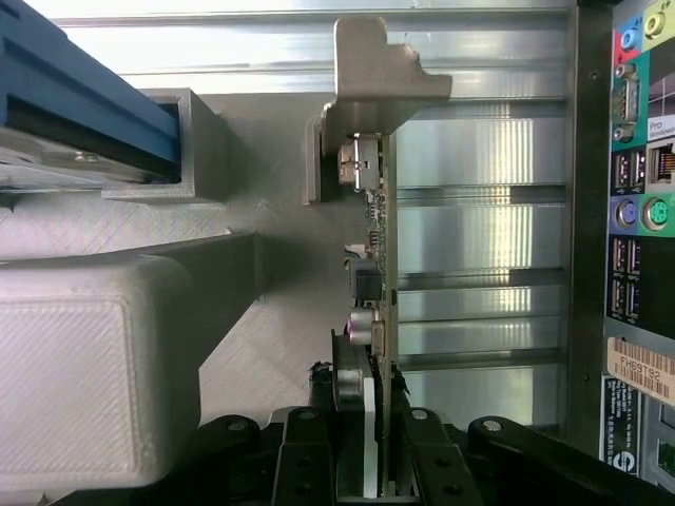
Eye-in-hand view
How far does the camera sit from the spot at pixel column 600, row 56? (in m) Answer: 0.173m
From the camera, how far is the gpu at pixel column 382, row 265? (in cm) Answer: 12.0cm
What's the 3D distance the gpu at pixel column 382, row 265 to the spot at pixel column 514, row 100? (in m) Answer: 0.123m
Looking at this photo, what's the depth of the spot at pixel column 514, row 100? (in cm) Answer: 19.0cm
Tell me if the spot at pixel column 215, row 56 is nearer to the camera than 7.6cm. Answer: no
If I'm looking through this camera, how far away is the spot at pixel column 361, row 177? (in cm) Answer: 11.2cm
